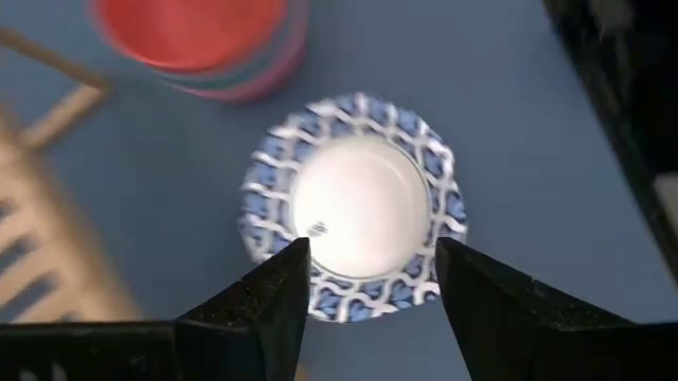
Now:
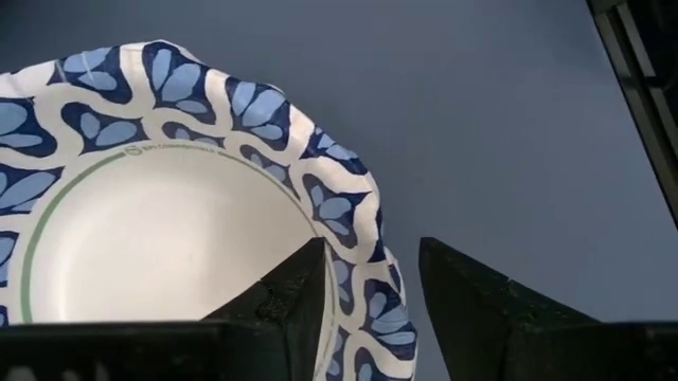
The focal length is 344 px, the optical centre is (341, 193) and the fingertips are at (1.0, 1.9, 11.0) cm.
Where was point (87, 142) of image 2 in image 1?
[333, 135]
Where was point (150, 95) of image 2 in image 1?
[364, 114]
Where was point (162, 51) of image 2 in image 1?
[370, 96]
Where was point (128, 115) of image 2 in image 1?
[348, 120]
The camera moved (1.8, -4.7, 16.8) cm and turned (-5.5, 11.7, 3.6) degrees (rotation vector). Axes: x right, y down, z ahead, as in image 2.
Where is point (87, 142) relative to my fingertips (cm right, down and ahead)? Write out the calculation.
In image 1: (333, 135)
Lens distortion: small
Corrected for the turn = (333, 135) rotated by (5.5, -11.7, -3.6) degrees = (255, 101)
Shift in x = 255 - 87 = 168 px
Pixels from centre = 255 - 341 = -86 px
Depth = (focal length × move right - pixels from centre × move ahead) / shift = (344 × 1.8 - (-86) × 16.8) / 168 = (619.2 - (-1444.8)) / 168 = 2064 / 168 = 12.3 cm
Right of the camera = (x - centre x) × depth / focal length = (87 - 341) × 12.3 / 344 = -9.1 cm
Down from the camera = (y - centre y) × depth / focal length = (142 - 193) × 12.3 / 344 = -1.8 cm
Offset = (right, down, depth) - fingertips = (-9.1, -1.8, 12.3) - (1.0, 1.9, 11.0) = (-10.1, -3.7, 1.3) cm
Would closing now pinch that exact spot? no
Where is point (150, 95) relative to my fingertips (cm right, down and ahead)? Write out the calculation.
In image 1: (364, 114)
Lens distortion: small
Corrected for the turn = (364, 114) rotated by (5.5, -11.7, -3.6) degrees = (287, 78)
Shift in x = 287 - 150 = 137 px
Pixels from centre = 287 - 341 = -54 px
Depth = (focal length × move right - pixels from centre × move ahead) / shift = (344 × 1.8 - (-54) × 16.8) / 137 = (619.2 - (-907.2)) / 137 = 1526.4 / 137 = 11.1 cm
Right of the camera = (x - centre x) × depth / focal length = (150 - 341) × 11.1 / 344 = -6.2 cm
Down from the camera = (y - centre y) × depth / focal length = (95 - 193) × 11.1 / 344 = -3.2 cm
Offset = (right, down, depth) - fingertips = (-6.2, -3.2, 11.1) - (1.0, 1.9, 11.0) = (-7.2, -5.1, 0.1) cm
Would closing now pinch that exact spot? no
